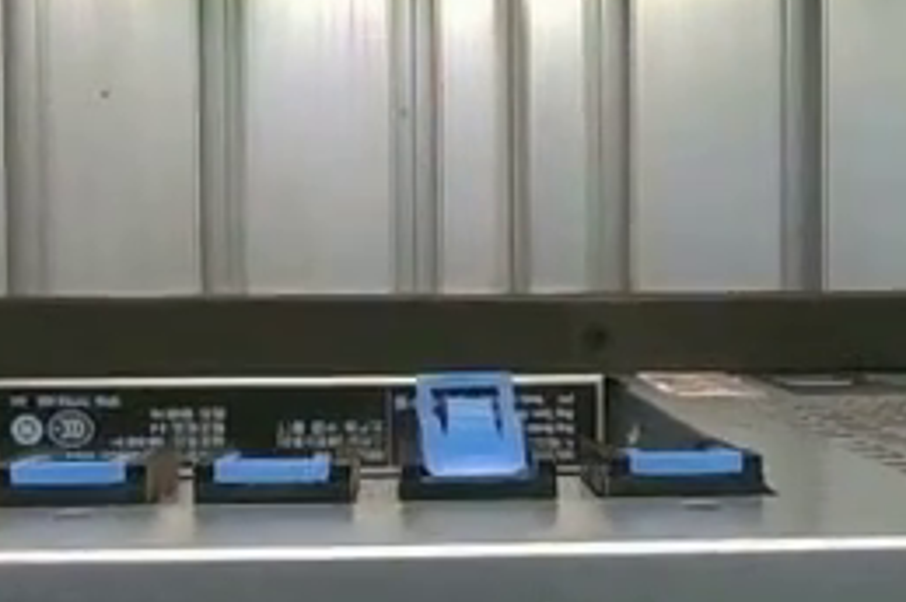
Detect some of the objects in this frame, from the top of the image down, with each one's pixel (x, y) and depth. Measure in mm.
- blue latch: [466, 425]; 150 mm
- blue latch: [683, 460]; 138 mm
- blue latch: [232, 470]; 136 mm
- blue latch: [40, 470]; 136 mm
- black plastic connector: [610, 470]; 139 mm
- black plastic connector: [285, 477]; 135 mm

